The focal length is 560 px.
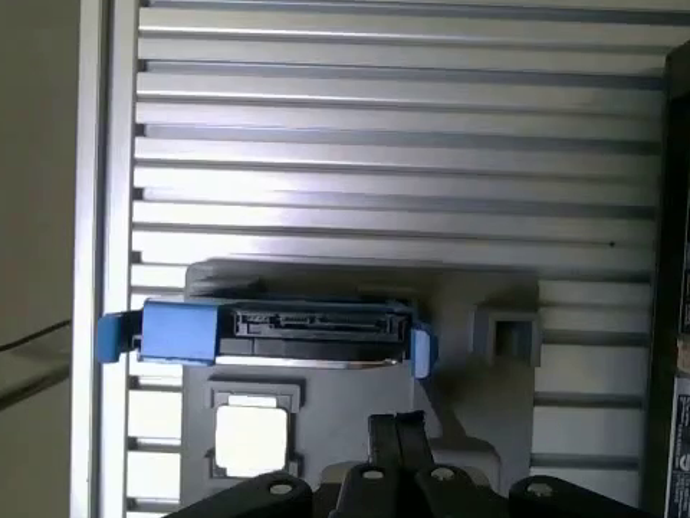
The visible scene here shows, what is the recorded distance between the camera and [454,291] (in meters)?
0.34

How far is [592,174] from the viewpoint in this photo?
1.129 feet

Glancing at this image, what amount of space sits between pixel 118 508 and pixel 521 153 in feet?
1.11

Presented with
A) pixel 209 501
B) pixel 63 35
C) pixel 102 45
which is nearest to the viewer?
pixel 209 501

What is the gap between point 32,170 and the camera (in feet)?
3.87

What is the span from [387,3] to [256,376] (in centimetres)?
24.3

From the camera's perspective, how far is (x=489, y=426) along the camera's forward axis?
0.34 meters

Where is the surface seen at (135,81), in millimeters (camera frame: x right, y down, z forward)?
(-132, -112, 355)

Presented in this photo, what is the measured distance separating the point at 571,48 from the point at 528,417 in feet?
0.75

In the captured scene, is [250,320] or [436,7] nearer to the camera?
[250,320]

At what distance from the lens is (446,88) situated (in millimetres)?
346

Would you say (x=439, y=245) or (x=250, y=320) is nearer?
(x=250, y=320)

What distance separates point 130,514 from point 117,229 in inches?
7.18

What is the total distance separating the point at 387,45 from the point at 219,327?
227mm

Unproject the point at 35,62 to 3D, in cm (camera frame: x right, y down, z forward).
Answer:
(-64.7, -40.9, 117.7)

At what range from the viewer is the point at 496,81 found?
345 millimetres

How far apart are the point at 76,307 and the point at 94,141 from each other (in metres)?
0.10

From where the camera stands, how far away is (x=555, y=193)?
0.34 m

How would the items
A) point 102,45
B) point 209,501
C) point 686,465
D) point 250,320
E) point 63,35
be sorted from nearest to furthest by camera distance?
point 209,501 < point 250,320 < point 686,465 < point 102,45 < point 63,35

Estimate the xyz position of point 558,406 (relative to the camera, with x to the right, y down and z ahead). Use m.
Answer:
(0.134, 0.092, 0.349)

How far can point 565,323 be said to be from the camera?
34.7cm

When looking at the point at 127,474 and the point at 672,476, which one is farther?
the point at 127,474

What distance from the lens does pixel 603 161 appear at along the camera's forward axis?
344 millimetres
